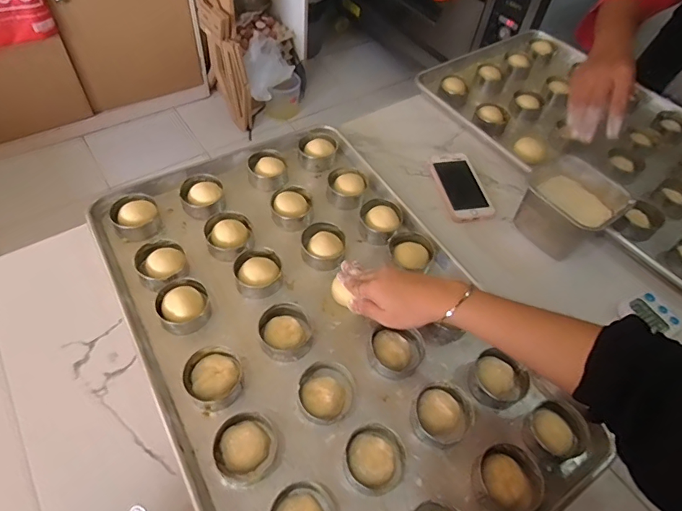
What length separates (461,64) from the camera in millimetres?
937

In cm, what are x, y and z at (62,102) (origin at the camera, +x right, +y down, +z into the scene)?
(-104.3, -57.5, 163.8)

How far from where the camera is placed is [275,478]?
0.46m

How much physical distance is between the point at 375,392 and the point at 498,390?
0.14 metres

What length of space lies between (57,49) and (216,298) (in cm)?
146.6

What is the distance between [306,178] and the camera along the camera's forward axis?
27.85 inches

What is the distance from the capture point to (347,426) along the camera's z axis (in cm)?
49.5

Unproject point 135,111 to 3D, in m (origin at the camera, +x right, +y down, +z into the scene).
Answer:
(-0.869, -0.614, 1.856)

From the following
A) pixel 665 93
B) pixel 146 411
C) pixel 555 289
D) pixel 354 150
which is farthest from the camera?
pixel 665 93

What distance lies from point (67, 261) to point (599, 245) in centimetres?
73.6

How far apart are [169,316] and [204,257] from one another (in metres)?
0.11

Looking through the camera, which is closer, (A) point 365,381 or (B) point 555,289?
(A) point 365,381

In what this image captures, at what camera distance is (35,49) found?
1.47m

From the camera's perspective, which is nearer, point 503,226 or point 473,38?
point 503,226

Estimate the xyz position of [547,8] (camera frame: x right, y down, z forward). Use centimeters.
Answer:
(73.0, -87.9, 154.7)

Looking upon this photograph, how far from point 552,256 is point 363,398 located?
347 millimetres

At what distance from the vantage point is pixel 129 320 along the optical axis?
1.713 feet

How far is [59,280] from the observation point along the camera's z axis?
0.55 meters

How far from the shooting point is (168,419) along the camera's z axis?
0.46 m

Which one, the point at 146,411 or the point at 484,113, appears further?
the point at 484,113

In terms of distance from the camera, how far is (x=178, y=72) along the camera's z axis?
1.87 meters

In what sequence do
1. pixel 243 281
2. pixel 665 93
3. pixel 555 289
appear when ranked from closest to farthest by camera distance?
pixel 243 281 < pixel 555 289 < pixel 665 93

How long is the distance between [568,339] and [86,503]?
469 millimetres
